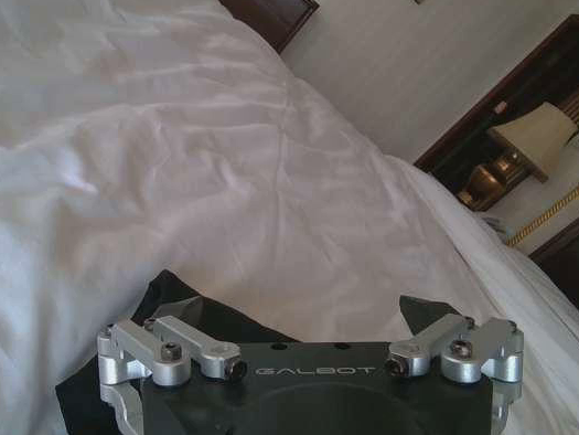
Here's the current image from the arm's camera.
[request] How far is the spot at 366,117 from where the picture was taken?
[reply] 12.0 feet.
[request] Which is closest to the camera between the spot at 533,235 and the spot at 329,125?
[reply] The spot at 329,125.
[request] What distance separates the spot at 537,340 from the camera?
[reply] 3.2 feet.
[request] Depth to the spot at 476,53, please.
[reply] 11.3 feet.
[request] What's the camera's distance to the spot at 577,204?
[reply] 7.5 feet.
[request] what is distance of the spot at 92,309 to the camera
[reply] 0.8 feet.
